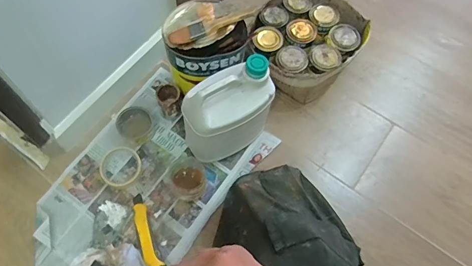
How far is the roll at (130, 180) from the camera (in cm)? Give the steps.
Edges: (99, 167), (141, 167)
Actual size across the view: about 9.4 cm
Apparent size = 141 - 99 = 42 px
Focal length: about 360 px
Depth = focal length * actual size / apparent size = 360 * 9.4 / 42 = 80.6 cm
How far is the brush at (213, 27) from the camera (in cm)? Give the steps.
Edges: (175, 45), (254, 9)
Actual size across the view: about 16.3 cm
Apparent size = sqrt((254 - 175)^2 + (45 - 9)^2) = 87 px
Depth = focal length * actual size / apparent size = 360 * 16.3 / 87 = 67.4 cm
